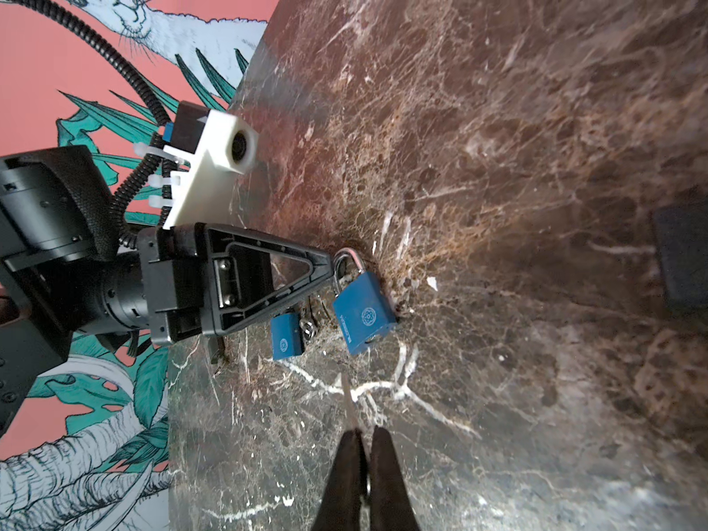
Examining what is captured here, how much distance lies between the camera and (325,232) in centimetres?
23.7

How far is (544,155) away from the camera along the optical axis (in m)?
0.121

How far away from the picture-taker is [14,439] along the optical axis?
1.824ft

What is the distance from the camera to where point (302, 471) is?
9.60 inches

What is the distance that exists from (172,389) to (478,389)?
2.306 feet

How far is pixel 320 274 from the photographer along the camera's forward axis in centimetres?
19.1

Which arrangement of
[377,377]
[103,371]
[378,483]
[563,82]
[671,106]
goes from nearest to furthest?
[378,483], [671,106], [563,82], [377,377], [103,371]

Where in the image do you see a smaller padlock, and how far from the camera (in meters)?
[285,340], 0.250 meters

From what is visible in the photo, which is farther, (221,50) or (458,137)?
(221,50)

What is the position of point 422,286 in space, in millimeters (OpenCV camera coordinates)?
(38, 12, 163)

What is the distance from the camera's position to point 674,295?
0.268 feet

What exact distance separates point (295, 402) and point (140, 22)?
449mm

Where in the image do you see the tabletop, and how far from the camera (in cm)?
(538, 183), 12.2 cm

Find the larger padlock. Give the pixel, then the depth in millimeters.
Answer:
[365, 317], 176 millimeters

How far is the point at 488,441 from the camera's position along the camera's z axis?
13.0 cm

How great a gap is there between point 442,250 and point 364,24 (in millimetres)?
169

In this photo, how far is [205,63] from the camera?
1.396 ft

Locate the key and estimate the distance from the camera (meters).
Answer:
(348, 395), 0.205 meters

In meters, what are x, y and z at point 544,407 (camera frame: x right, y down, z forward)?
(0.076, 0.053, 0.114)

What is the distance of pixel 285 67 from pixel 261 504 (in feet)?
1.355

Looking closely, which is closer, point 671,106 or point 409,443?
point 671,106
